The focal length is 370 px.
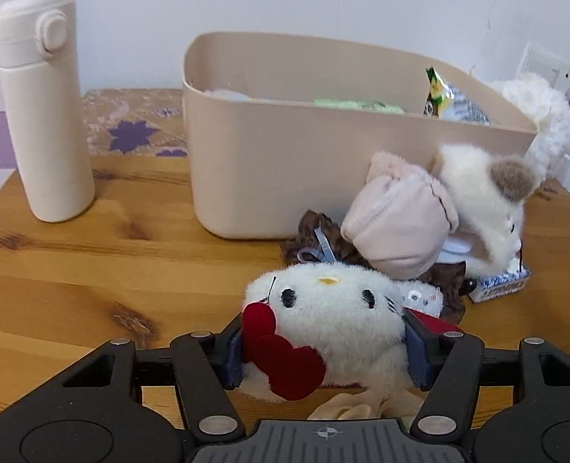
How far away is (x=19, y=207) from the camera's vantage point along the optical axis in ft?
0.91

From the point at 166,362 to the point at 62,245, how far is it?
0.705ft

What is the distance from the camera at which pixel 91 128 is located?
1.298ft

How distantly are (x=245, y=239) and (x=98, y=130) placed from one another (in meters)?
0.26

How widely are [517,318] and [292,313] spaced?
0.23 metres

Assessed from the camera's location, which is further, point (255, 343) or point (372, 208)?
point (372, 208)

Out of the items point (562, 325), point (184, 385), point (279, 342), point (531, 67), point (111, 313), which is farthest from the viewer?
point (531, 67)

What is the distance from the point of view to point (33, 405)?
5.9 cm

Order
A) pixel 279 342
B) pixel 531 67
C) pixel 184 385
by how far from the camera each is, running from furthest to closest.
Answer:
pixel 531 67 > pixel 279 342 > pixel 184 385

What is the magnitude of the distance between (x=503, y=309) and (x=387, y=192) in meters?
0.16

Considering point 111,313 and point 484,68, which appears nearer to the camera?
point 111,313

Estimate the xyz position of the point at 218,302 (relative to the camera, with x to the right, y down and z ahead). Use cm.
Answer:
(-4.3, 4.6, 23.7)

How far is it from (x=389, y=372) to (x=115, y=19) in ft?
1.83

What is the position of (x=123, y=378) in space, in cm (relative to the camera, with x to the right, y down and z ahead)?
(-3.9, 3.4, 7.7)

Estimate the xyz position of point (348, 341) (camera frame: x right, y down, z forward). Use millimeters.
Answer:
(20, 35, 115)

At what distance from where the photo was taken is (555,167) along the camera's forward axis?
15.41 inches

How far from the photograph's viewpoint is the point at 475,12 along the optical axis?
43.9cm

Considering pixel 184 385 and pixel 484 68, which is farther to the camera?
pixel 484 68

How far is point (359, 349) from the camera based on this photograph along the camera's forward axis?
11.5cm

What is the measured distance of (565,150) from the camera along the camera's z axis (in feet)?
1.19

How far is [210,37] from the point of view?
0.32 meters

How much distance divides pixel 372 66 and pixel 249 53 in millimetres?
139

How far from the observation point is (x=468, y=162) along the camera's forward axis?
200 mm
